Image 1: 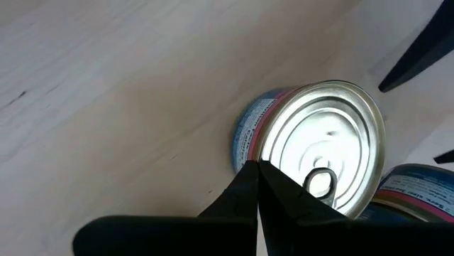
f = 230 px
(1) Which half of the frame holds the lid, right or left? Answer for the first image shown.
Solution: Right
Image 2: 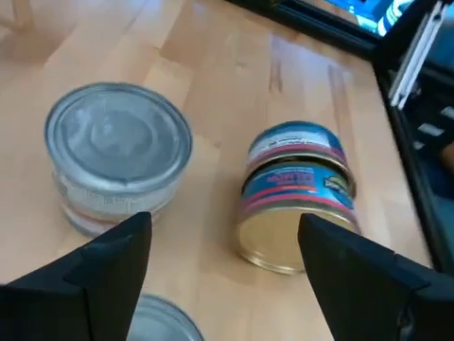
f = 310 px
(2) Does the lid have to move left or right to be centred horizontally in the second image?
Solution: Right
